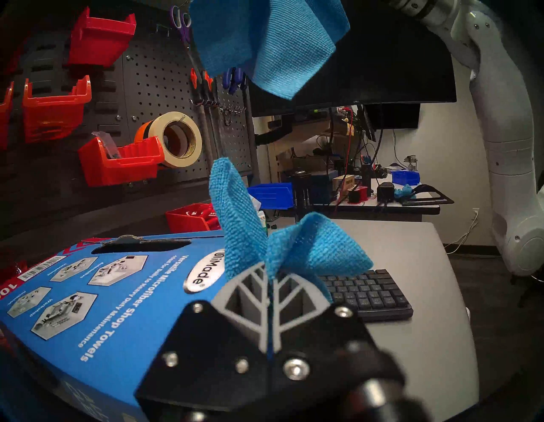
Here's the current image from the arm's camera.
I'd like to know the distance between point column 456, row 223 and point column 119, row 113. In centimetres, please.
274.4 centimetres
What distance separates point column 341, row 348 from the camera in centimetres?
5.8 centimetres
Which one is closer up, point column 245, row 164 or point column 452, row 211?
point column 245, row 164
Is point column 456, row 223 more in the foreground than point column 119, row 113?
no
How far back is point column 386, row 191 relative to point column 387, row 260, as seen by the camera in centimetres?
43.4 centimetres
